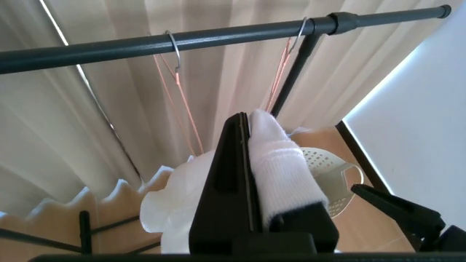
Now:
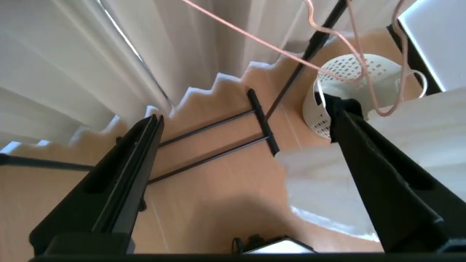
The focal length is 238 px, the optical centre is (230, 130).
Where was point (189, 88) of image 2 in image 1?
[162, 167]
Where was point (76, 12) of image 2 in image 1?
[74, 102]
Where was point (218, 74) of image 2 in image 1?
[190, 156]
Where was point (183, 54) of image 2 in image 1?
[158, 137]
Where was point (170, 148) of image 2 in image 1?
[134, 225]
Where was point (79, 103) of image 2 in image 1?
[51, 174]
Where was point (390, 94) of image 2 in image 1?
[338, 183]
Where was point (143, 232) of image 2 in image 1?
out of view
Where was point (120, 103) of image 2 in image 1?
[92, 177]
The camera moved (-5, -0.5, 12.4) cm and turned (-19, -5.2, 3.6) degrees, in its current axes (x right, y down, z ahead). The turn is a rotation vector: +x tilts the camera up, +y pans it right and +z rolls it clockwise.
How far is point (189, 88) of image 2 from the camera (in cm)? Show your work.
Match in image 1: (162, 167)
Lens distortion: small
Corrected for the turn = (162, 167) rotated by (19, 5.2, -3.6) degrees = (185, 91)
Parallax in x = 185 − 189 = -4 px, too small to triangulate
Depth ≈ 131.8 cm
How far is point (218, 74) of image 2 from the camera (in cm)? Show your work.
Match in image 1: (190, 156)
Lens distortion: small
Corrected for the turn = (190, 156) rotated by (19, 5.2, -3.6) degrees = (211, 78)
Parallax in x = 211 − 218 = -7 px, too small to triangulate
Depth ≈ 130.9 cm
